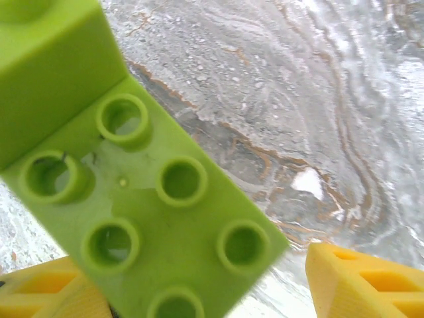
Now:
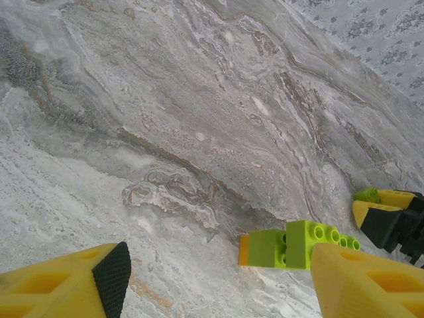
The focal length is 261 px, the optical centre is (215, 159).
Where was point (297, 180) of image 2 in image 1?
[324, 83]
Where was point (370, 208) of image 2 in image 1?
out of view
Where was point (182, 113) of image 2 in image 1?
out of view
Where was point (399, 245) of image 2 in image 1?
out of view
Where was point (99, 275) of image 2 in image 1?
on the gripper
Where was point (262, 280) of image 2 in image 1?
hidden
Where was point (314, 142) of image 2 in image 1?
[385, 17]
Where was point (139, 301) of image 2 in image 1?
out of view
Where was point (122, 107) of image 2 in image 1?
out of view
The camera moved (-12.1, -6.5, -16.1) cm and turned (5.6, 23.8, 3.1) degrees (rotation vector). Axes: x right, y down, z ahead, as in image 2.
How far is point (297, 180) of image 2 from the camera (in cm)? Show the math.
In image 1: (324, 83)
Lens distortion: small
With the camera's turn undone = (324, 83) rotated by (-5.6, -23.8, -3.1) degrees = (206, 112)
Disparity in x = 206 − 297 = -91 px
Pixels from centre = 206 − 215 = -9 px
Depth = (focal length × move right − pixels from centre × move ahead) / disparity = (261 × (-12.1) − (-9) × (-16.1)) / (-91) = (-3158.1 − 144.9) / (-91) = -3303 / (-91) = 36.3 cm
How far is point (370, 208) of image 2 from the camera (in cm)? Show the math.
In image 1: out of view, so can't triangulate
Depth by eye ≈ 35.6 cm
